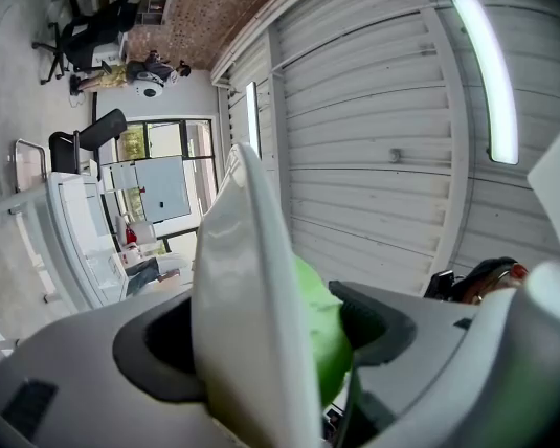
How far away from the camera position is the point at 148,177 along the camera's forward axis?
218.2cm

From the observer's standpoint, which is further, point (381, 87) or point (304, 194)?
point (304, 194)

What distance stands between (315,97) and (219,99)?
255.9 cm

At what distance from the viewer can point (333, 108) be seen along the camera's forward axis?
1454 millimetres

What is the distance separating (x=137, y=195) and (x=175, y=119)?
186.1cm

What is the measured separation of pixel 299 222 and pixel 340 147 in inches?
47.37

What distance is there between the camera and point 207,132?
318.4cm

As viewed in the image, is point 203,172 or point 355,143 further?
point 203,172

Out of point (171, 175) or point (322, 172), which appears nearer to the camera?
point (322, 172)

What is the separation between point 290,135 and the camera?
2.01 m

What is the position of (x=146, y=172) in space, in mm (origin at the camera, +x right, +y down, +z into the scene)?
(-2346, -880, 2128)

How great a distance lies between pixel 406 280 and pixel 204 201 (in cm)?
410.7

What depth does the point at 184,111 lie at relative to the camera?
8.311 feet

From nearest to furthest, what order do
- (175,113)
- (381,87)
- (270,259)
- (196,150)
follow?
(270,259) → (381,87) → (175,113) → (196,150)

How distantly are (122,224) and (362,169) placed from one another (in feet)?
10.98

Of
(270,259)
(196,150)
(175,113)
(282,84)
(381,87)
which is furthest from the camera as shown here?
(196,150)

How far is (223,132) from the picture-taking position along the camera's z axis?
3101mm

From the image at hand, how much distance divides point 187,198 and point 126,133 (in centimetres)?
201.2

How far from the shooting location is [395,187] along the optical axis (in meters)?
1.30

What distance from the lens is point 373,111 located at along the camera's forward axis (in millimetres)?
1189

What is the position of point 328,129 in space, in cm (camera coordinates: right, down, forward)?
(56.7, -106.5, 159.4)

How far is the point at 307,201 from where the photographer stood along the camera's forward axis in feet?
7.06

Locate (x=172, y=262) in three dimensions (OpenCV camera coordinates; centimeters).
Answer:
(-182.8, 69.3, 234.5)
